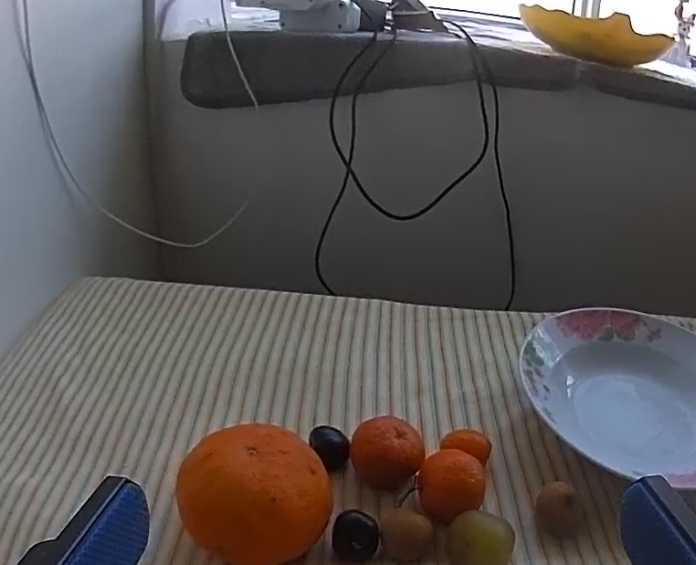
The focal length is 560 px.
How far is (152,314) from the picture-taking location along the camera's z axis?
427mm

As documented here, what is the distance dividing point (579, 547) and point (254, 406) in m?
0.211

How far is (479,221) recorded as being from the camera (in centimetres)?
62.1

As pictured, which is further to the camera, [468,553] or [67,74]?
[67,74]

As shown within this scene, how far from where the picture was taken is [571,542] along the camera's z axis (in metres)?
0.253

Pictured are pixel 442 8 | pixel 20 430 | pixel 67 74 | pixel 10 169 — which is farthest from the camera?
pixel 442 8

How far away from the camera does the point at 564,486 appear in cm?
26.0

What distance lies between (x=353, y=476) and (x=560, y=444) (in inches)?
5.10

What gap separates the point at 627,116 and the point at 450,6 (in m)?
0.831

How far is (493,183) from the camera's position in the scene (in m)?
0.599

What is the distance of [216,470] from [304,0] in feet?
1.652

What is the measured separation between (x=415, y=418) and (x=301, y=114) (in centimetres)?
36.6

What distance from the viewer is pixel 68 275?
18.25 inches

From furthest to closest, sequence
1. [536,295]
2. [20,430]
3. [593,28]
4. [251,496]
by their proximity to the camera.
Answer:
[536,295] > [593,28] > [20,430] > [251,496]

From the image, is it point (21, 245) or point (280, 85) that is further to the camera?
point (280, 85)

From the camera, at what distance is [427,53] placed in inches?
21.27

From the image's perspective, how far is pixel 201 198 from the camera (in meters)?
0.634

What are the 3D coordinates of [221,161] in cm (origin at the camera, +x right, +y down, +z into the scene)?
(-14.2, -13.7, 61.0)

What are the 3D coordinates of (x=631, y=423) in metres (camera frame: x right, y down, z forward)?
(0.183, 0.090, 0.322)

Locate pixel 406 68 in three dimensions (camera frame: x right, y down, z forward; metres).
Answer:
(0.057, -0.220, 0.546)

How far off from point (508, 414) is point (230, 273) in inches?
16.84

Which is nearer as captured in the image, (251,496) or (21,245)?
(251,496)

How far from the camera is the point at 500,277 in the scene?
653 millimetres
